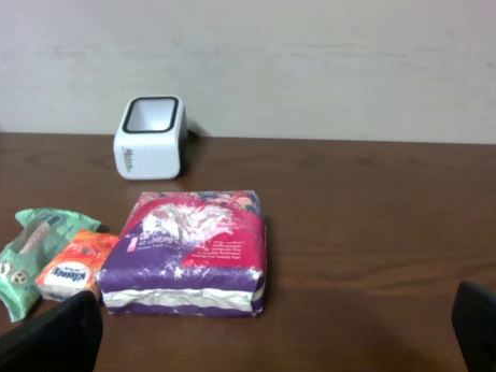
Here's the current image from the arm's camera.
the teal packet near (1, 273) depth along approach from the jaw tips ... 16.0 cm
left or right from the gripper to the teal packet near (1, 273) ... left
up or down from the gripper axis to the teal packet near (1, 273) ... down
